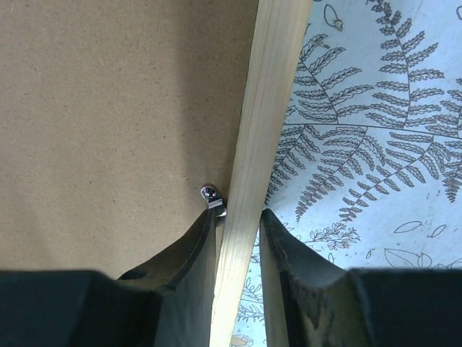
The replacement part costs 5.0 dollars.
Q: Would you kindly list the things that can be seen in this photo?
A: There is a pale wooden strip, a brown board, a small shiny metal piece, a pale surface with leaf drawings, and two dark gripper fingers.
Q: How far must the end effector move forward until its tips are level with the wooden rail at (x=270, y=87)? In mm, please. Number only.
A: 14
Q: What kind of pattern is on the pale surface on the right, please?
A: Dark line drawings of ferns and leaves
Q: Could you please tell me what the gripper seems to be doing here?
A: The gripper seems to be reaching for or grasping a strip of wood with its two fingers.
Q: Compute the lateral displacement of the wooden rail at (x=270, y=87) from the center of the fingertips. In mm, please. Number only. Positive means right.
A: 12
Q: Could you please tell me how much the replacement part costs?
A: The replacement part costs 5.0 dollars.
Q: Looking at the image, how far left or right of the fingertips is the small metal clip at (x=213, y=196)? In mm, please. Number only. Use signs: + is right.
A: -11
